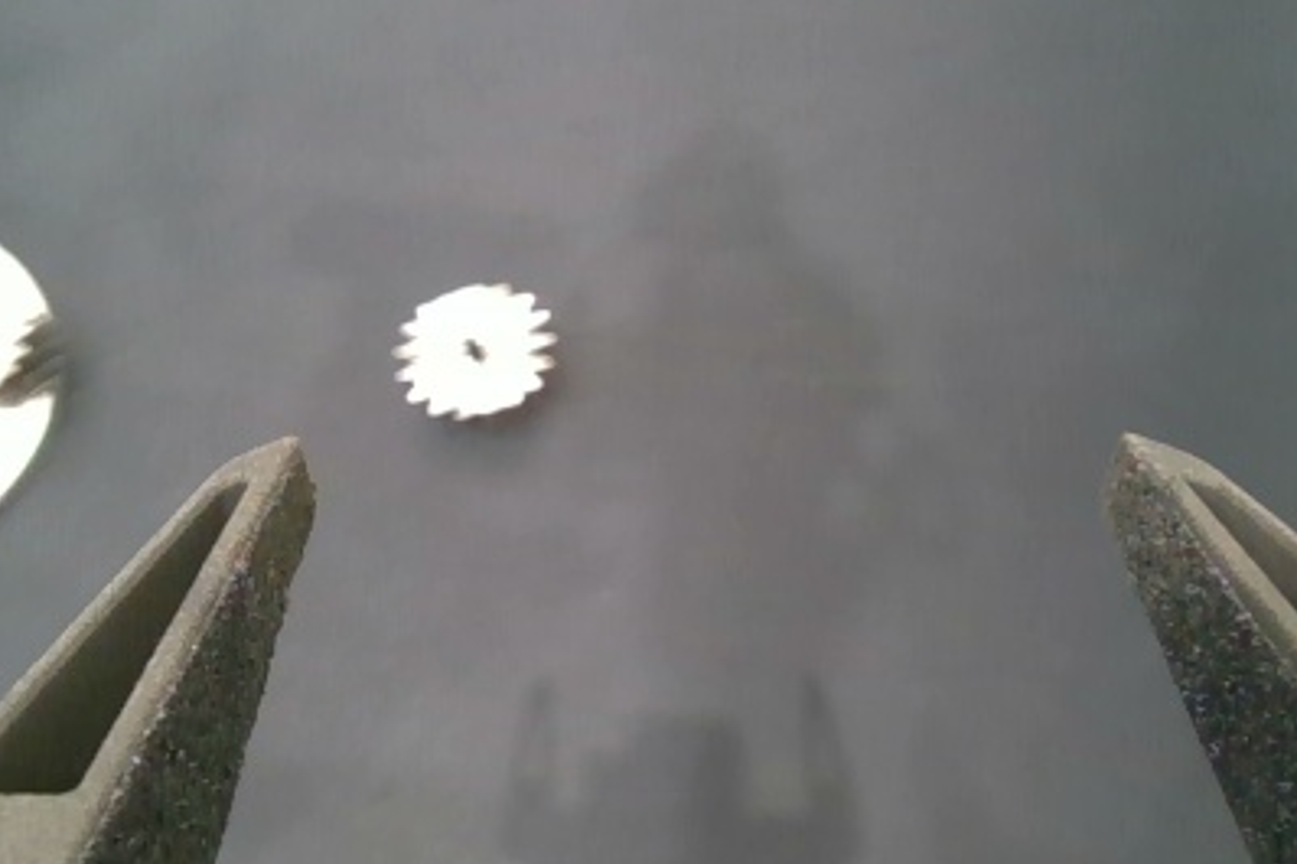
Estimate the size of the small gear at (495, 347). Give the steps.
Actual size ≈ 5.8 cm
Opposite edges: (403, 370), (552, 333)
Size in pixels = √((552 − 403)² + (370 − 333)²) = 154 px
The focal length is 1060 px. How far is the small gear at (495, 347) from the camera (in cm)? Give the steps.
Distance from the camera = focal length × actual size / size in pixels = 1060 × 5.8 / 154 = 39.9 cm
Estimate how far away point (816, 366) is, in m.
0.42
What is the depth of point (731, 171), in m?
0.44
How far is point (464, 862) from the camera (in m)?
0.40
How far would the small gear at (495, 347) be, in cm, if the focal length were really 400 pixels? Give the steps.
Distance from the camera = focal length × actual size / size in pixels = 400 × 5.8 / 154 = 15.1 cm
